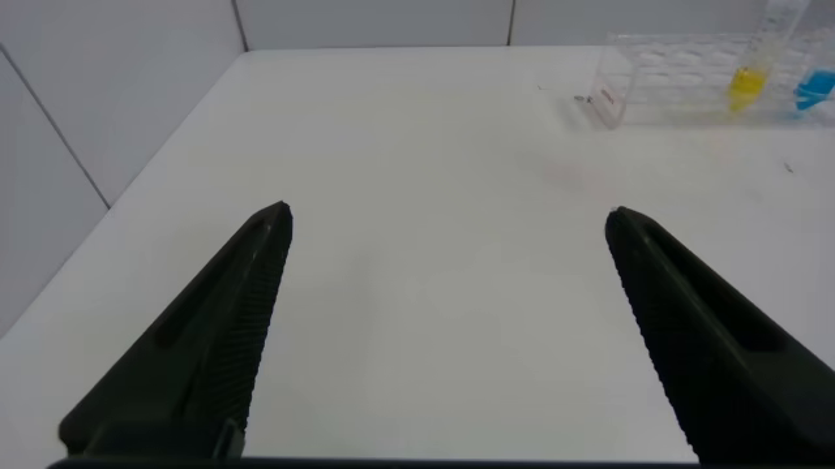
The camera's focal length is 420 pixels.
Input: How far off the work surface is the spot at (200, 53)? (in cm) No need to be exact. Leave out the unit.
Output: 4
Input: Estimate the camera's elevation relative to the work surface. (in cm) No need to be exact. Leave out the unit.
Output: 23
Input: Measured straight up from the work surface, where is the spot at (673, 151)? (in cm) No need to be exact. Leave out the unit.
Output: 0
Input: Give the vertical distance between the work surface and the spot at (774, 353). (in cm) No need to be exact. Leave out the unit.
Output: 16
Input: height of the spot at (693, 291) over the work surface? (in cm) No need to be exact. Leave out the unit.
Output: 16
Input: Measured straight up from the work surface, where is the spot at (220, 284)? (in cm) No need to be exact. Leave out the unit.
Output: 16
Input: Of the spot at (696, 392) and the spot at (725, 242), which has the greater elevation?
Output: spot at (696, 392)
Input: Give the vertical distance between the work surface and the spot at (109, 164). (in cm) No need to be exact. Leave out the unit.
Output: 3
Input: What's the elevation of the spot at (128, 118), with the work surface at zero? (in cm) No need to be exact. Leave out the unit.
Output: 5
